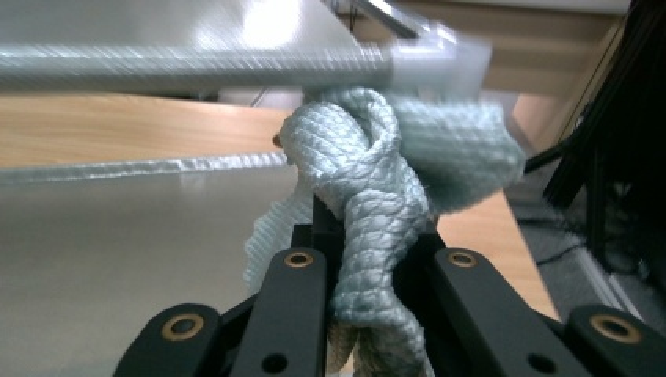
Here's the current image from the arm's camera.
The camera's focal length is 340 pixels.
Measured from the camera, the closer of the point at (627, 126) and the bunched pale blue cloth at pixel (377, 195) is the bunched pale blue cloth at pixel (377, 195).
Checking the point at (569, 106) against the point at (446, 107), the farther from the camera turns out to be the point at (569, 106).
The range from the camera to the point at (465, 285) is 64 millimeters.
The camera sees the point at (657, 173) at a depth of 1167 millimeters.
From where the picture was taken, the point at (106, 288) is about 254 millimeters away.
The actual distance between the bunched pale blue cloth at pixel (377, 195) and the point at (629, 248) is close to 1550 millimeters.
